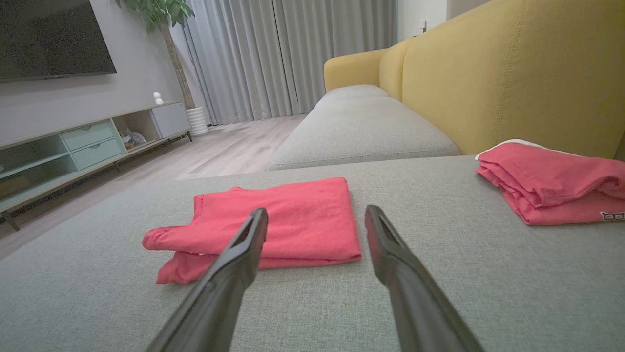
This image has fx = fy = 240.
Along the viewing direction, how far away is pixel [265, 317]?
0.205 m.
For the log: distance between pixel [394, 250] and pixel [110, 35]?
3.485 m.
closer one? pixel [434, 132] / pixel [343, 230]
Pixel [343, 230].
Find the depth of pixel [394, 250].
0.082 m.
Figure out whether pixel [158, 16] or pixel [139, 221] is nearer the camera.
Pixel [139, 221].
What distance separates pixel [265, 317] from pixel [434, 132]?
0.689 m.
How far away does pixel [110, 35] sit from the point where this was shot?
2.336 m.
